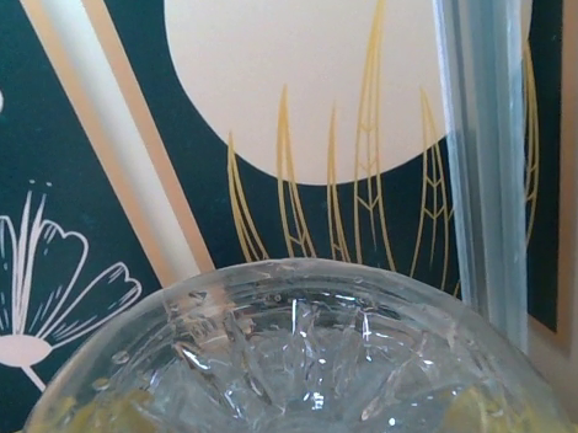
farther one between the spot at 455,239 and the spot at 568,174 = the spot at 455,239
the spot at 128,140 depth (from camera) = 32.2 cm
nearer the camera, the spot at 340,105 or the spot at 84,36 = the spot at 84,36
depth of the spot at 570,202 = 34.6 cm
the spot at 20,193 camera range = 31.4 cm
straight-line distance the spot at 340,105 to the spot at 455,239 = 17.2 cm
